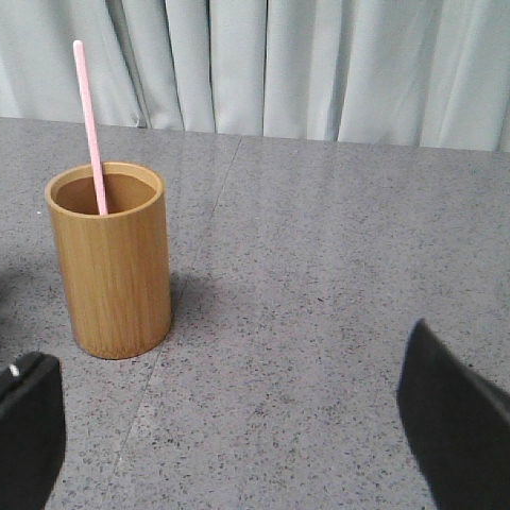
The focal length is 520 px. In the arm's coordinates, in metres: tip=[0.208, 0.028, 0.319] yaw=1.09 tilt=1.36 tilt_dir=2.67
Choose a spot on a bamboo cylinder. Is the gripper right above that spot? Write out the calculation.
Bamboo cylinder: pixel (109, 260)
Spot straight below the gripper: below the picture
Offset right in the picture ≈ -0.081 m
Offset up in the picture ≈ 0.208 m
Picture right, in the arm's axes = (cos(yaw), sin(yaw)) = (cos(1.09), sin(1.09)) = (0.462, 0.887)
Picture up, in the arm's axes = (-sin(yaw), cos(yaw)) = (-0.887, 0.462)
Move = offset right * picture right + offset up * picture up = -0.081 * (0.462, 0.887) + 0.208 * (-0.887, 0.462) = (-0.222, 0.024) m
New position = tip + move = (0.208, 0.028) + (-0.222, 0.024) = (-0.014, 0.052) m
Length of the move = sqrt((-0.222)^2 + 0.024^2) = 0.223 m
Lined up (within 0.02 m)? 0.223 >= 0.02, so no
